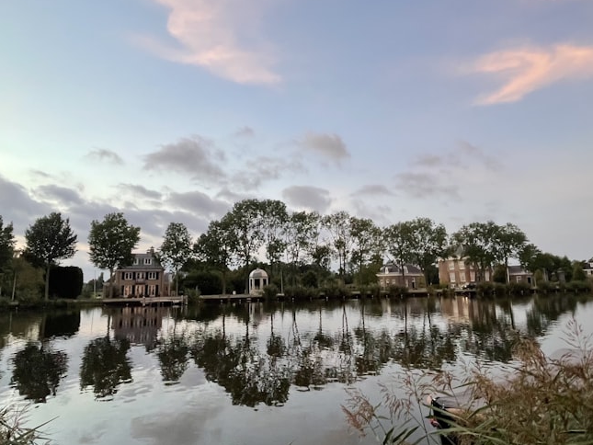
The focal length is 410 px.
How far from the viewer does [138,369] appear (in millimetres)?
16229

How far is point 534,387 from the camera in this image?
266cm

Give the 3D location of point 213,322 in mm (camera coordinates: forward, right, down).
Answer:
(33473, -6718, 8142)

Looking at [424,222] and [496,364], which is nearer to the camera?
[496,364]

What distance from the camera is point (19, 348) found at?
2133 cm

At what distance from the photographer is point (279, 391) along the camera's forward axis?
12433 millimetres

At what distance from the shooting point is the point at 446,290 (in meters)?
70.3

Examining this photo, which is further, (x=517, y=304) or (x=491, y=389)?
(x=517, y=304)

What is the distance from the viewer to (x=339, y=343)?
21.2 metres

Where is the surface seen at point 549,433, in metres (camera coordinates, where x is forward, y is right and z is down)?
(2.39, 1.46, 1.22)

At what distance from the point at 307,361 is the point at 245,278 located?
6193 cm

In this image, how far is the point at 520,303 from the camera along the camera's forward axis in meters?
47.0

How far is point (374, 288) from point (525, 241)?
3426 centimetres

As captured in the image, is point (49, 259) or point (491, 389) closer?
point (491, 389)

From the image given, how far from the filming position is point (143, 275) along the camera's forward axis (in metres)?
70.1

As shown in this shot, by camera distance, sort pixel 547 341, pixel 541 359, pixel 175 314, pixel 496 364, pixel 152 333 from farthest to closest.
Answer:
pixel 175 314
pixel 152 333
pixel 547 341
pixel 496 364
pixel 541 359

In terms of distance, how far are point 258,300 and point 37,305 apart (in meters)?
28.7

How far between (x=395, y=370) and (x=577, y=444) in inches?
507

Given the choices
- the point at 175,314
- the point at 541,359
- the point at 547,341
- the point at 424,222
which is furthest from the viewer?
the point at 424,222

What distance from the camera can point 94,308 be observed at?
54.6 meters

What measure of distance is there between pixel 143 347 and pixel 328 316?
18789 mm

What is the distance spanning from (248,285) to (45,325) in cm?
4194

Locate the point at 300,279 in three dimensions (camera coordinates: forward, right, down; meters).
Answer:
(79.22, 0.71, 11.14)
